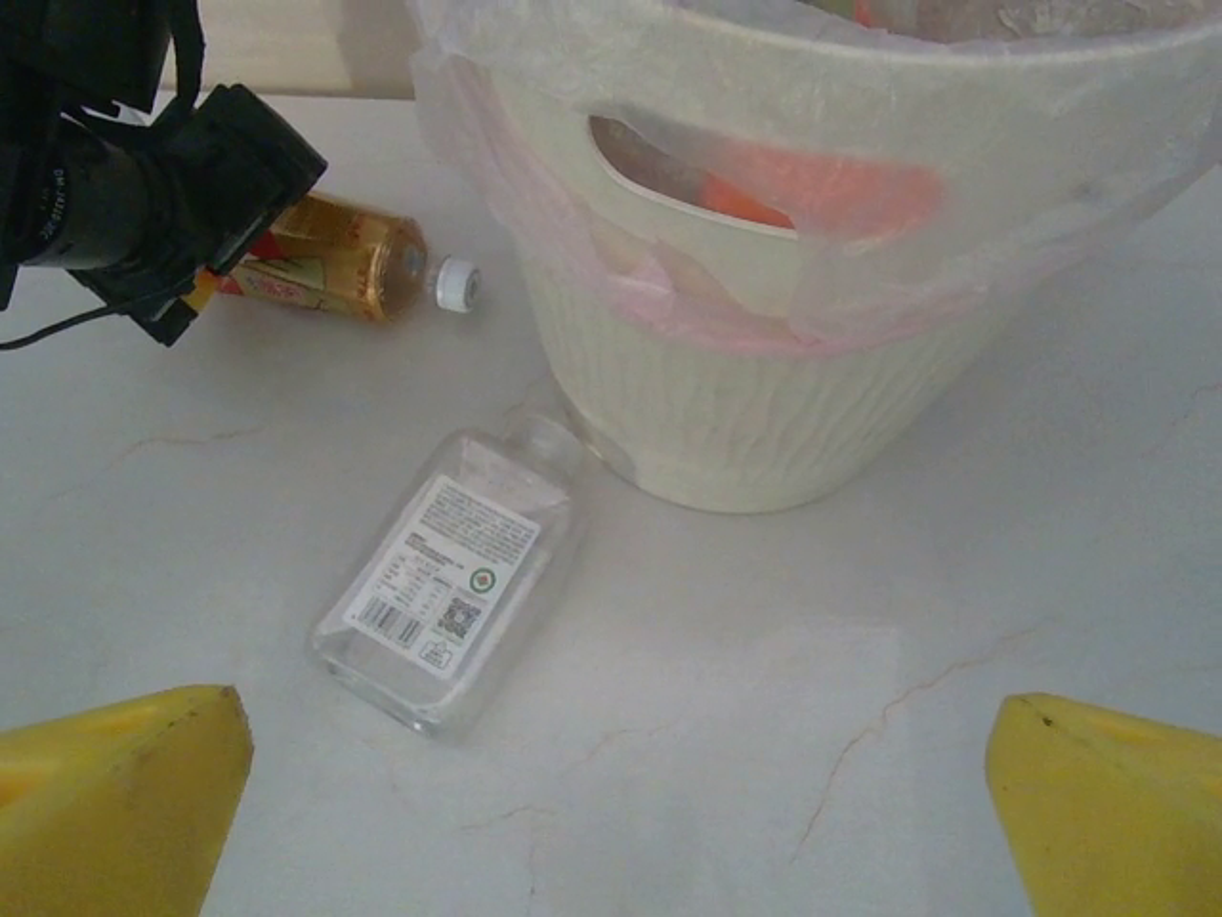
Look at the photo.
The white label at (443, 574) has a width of fifty-nine millimetres.
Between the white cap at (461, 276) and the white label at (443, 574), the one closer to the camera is the white label.
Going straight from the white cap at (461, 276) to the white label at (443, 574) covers one hundred eighty millimetres.
